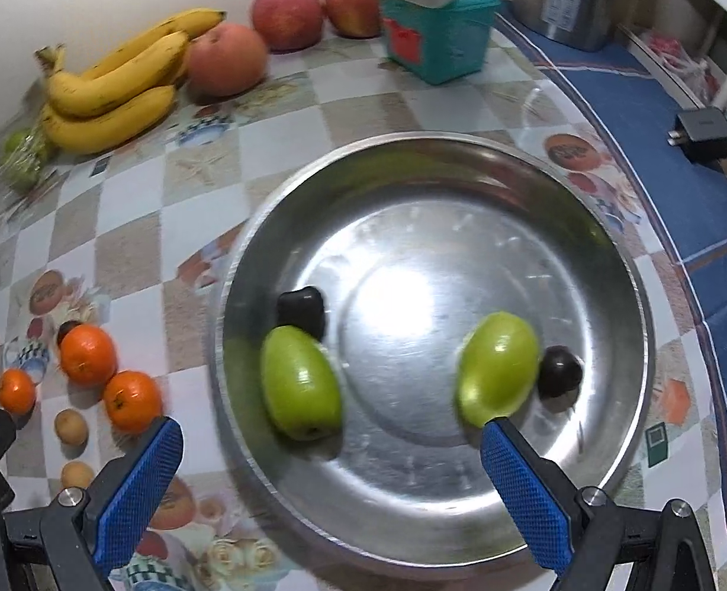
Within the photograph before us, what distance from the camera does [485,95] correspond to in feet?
0.85

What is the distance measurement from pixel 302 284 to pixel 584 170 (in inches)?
8.81

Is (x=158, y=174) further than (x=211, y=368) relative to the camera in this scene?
Yes

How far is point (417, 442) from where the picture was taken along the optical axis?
0.17m

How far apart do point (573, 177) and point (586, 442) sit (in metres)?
0.18

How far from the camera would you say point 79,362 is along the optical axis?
0.16 meters

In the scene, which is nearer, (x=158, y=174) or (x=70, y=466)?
(x=70, y=466)

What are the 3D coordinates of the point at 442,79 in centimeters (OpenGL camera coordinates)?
(7.0, 18.1, -26.2)

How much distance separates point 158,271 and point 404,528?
0.22 meters

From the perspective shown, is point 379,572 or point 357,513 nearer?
point 379,572

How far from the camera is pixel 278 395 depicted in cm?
15.6

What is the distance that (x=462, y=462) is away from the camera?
167 mm

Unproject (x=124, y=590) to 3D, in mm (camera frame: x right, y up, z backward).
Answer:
(-151, -191, -136)

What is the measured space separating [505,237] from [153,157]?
279 millimetres

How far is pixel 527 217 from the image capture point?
20.6 cm

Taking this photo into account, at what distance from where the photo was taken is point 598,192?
0.22m

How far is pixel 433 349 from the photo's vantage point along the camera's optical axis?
19.0 centimetres
